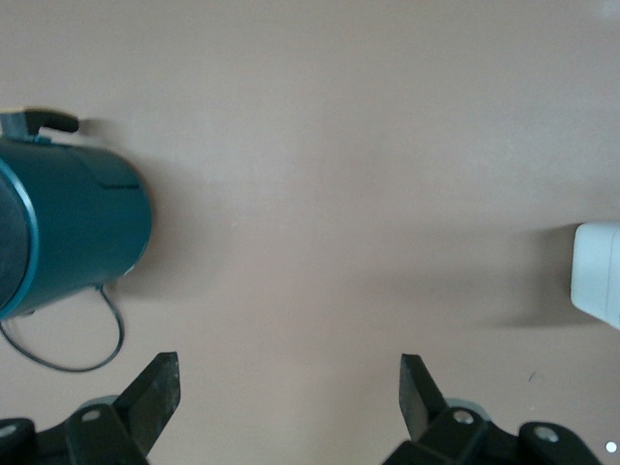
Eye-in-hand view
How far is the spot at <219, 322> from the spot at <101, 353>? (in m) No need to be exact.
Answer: The distance is about 0.22 m.
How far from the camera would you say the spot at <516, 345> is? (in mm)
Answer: It's roughly 633 mm from the lens.
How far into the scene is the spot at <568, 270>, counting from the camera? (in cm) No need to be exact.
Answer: About 61 cm.
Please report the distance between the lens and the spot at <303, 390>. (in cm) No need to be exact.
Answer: Approximately 66 cm.
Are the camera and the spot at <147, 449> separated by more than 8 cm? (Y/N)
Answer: Y.
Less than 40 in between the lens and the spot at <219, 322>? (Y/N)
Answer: Y.
